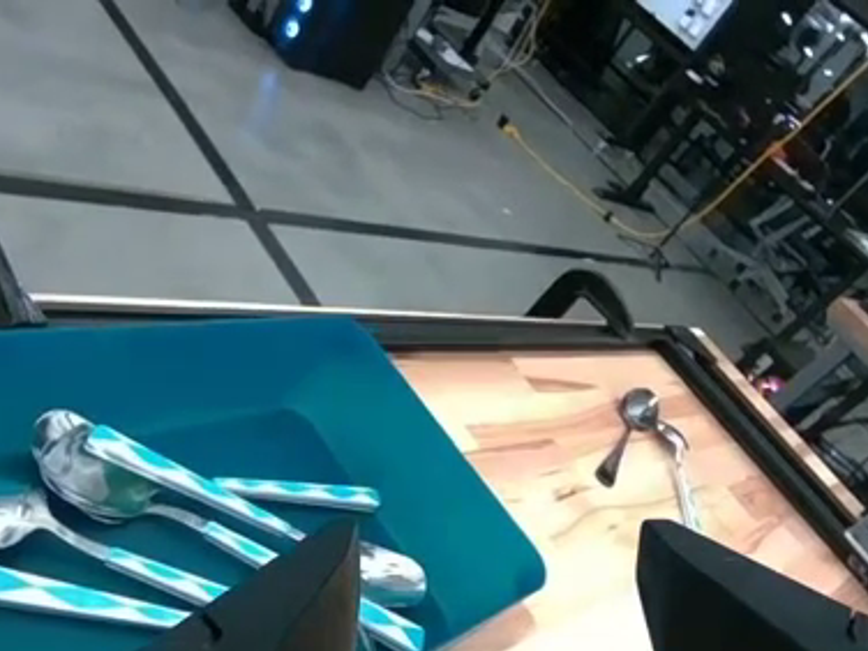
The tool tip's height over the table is 22.4 centimetres.
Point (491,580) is 4.0 centimetres above the table.
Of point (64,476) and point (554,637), point (554,637) is lower.
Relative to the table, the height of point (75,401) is 3.1 centimetres.
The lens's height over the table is 29.3 centimetres.
